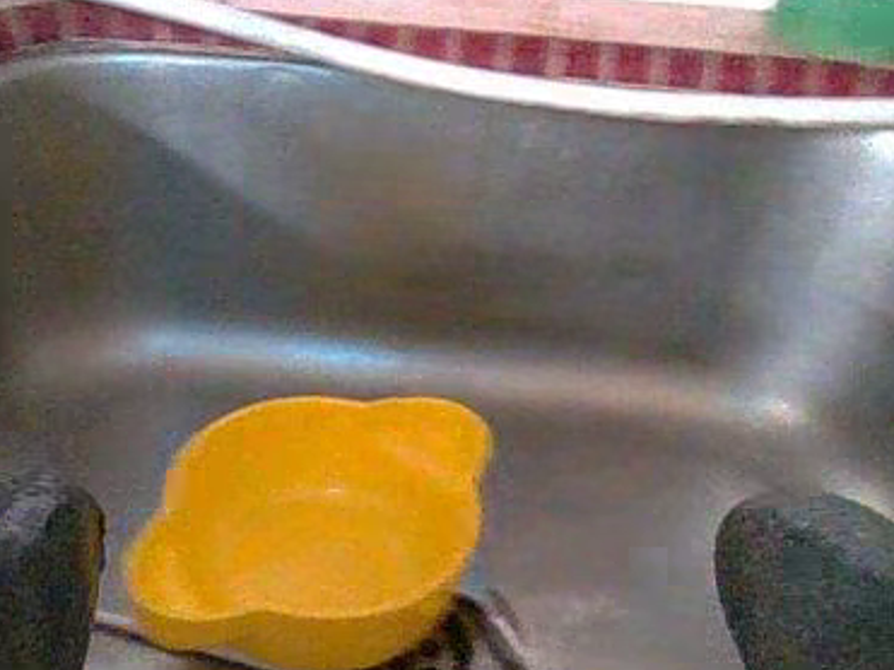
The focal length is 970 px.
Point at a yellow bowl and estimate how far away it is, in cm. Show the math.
Position in the image: (309, 524)
Endpoints: (159, 506), (472, 549)
Span in pixels = √((472 - 159)² + (549 - 506)²) = 316 px
True span ≈ 10.4 cm
Depth = focal length × true span / span in pixels = 970 × 10.4 / 316 = 31.9 cm
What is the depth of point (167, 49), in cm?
37.0
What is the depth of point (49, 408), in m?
0.409
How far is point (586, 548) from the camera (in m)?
0.387
